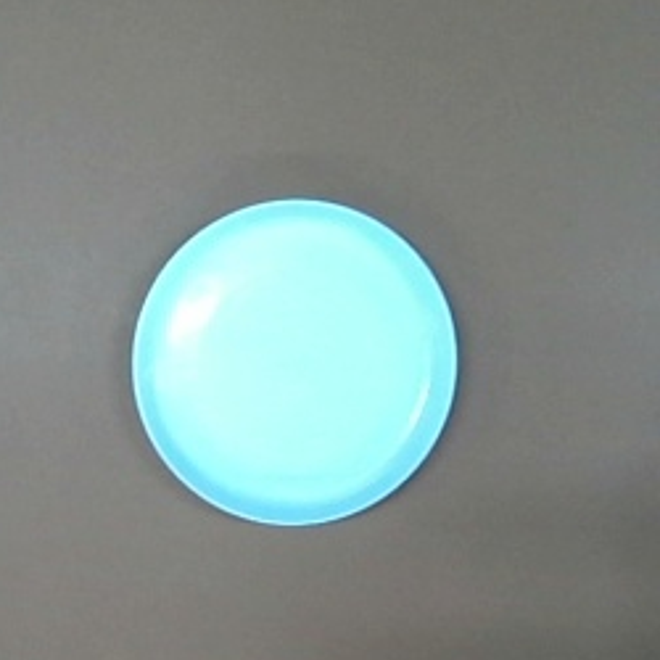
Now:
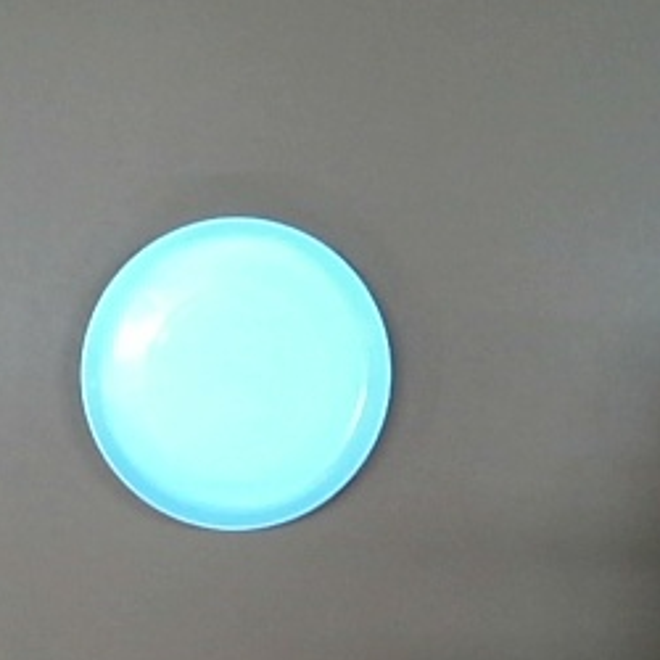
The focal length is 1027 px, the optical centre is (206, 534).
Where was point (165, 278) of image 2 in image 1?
[220, 262]
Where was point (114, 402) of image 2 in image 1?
[167, 391]
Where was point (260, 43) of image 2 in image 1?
[324, 15]
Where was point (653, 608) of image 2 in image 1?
out of view
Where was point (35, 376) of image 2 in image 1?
[85, 362]
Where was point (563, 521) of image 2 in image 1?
[633, 520]
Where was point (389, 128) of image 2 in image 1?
[459, 105]
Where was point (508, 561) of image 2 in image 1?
[573, 561]
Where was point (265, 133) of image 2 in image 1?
[328, 110]
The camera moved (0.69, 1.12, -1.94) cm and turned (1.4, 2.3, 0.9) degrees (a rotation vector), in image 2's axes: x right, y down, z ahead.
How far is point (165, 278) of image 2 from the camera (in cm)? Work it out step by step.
In image 1: (220, 262)
Lens distortion: small
Without the rotation = (220, 262) rotated by (-1.4, -2.3, -0.9) degrees = (175, 289)
Shift in y = 289 - 278 = 11 px
Pixels from centre = 289 - 534 = -245 px
Depth = (focal length * move down - pixels from centre * move ahead) / shift = (1027 * 1.12 - (-245) * (-1.94)) / 11 = (1150.24 - 475.3) / 11 = 674.94 / 11 = 61.4 cm
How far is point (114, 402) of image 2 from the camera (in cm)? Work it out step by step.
In image 1: (167, 391)
Lens distortion: small
Without the rotation = (167, 391) rotated by (-1.4, -2.3, -0.9) degrees = (124, 417)
Shift in y = 417 - 402 = 15 px
Pixels from centre = 417 - 534 = -117 px
Depth = (focal length * move down - pixels from centre * move ahead) / shift = (1027 * 1.12 - (-117) * (-1.94)) / 15 = (1150.24 - 226.98) / 15 = 923.26 / 15 = 61.6 cm
